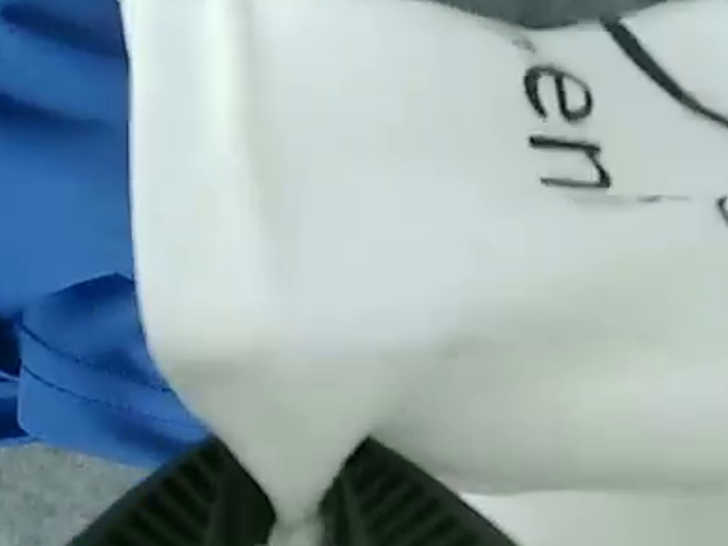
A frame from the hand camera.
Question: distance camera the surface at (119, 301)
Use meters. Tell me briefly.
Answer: Around 0.163 m.

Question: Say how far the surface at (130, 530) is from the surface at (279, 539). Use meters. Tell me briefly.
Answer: Close to 0.029 m.

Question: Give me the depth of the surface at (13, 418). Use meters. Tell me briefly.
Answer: It's about 0.177 m away.

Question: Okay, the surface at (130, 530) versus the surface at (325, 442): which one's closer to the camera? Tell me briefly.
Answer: Looks like the surface at (130, 530).

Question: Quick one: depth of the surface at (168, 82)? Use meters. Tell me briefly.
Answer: 0.131 m, roughly.

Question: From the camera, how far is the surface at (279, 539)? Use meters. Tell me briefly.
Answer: It's about 0.124 m away.

